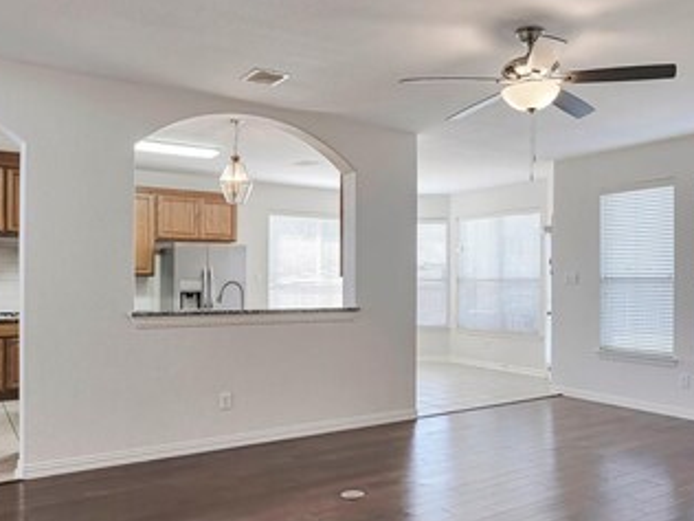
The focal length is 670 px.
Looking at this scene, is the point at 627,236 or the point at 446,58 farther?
the point at 627,236

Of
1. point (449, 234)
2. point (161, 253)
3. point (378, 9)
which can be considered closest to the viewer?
point (378, 9)

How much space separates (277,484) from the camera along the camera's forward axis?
13.8ft

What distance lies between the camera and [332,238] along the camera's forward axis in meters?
10.1

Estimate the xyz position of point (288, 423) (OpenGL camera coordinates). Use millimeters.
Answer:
(-446, -1321, -5464)

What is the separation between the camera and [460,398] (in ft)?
23.0

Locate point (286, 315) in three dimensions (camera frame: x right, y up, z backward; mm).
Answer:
(-460, -450, -5486)

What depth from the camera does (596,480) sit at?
4.07m

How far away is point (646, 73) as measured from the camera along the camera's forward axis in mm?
3149

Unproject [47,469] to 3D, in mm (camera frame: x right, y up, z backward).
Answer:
(-1901, -1353, -4523)

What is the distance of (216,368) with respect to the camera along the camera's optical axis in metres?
5.19

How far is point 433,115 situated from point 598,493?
3.14 metres

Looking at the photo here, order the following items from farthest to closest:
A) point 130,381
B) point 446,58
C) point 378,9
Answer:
point 130,381 → point 446,58 → point 378,9

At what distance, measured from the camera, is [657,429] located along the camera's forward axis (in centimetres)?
540

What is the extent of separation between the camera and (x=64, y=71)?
4.65 metres

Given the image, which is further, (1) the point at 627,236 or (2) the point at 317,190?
(2) the point at 317,190

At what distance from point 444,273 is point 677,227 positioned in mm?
4915

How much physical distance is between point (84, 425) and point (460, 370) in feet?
18.8

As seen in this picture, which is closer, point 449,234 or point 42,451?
point 42,451

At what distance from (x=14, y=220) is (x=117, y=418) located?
3650 mm

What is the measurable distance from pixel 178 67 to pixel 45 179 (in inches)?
44.4

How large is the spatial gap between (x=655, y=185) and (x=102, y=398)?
5098 millimetres

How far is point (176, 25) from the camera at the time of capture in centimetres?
375
